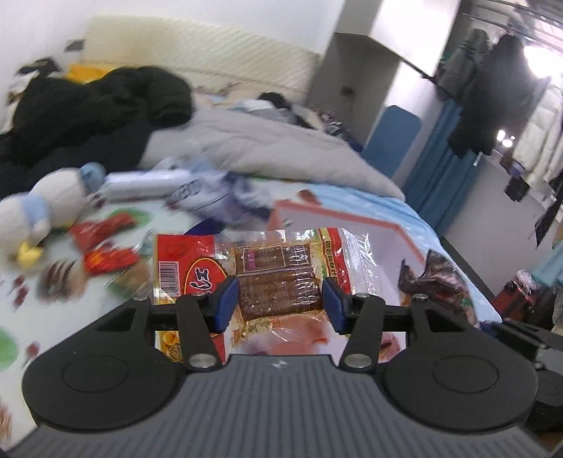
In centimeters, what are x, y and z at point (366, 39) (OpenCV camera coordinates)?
(60.0, -127.6, 146.0)

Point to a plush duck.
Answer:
(31, 215)

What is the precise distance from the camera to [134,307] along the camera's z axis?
8.2 centimetres

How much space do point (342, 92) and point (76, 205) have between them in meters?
2.169

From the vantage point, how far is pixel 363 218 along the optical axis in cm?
54.4

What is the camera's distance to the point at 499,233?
5.334 ft

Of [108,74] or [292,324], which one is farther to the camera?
[108,74]

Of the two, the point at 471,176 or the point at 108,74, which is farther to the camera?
the point at 471,176

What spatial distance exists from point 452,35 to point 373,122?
1.151m

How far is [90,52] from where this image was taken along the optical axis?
116.2 cm

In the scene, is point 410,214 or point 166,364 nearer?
point 166,364

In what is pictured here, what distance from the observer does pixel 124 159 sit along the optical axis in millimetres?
570

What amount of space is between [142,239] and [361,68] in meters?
2.184

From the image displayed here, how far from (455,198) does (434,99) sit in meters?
0.887

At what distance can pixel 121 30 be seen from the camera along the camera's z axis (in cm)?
117.3

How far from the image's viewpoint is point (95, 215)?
449 mm

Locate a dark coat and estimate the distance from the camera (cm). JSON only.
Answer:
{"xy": [88, 112], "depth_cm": 48.6}

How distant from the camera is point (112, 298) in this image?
329mm

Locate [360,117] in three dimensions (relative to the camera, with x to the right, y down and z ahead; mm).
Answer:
(643, -848, 1974)
